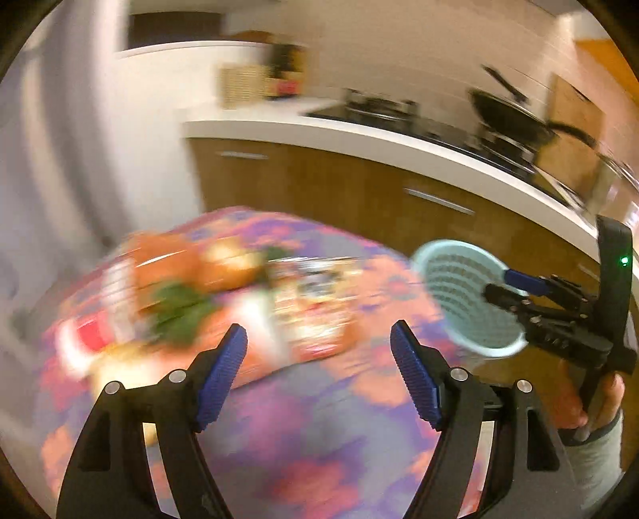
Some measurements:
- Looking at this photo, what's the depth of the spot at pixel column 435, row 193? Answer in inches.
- 17.5 in
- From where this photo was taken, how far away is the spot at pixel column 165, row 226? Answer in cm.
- 62.9 cm
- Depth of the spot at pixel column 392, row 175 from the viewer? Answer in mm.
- 459 mm
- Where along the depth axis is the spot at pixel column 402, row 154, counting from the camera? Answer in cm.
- 41.0 cm
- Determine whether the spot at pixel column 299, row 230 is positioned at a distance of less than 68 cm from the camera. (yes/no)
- yes
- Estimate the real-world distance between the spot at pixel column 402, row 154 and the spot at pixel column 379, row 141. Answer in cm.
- 4.9 cm
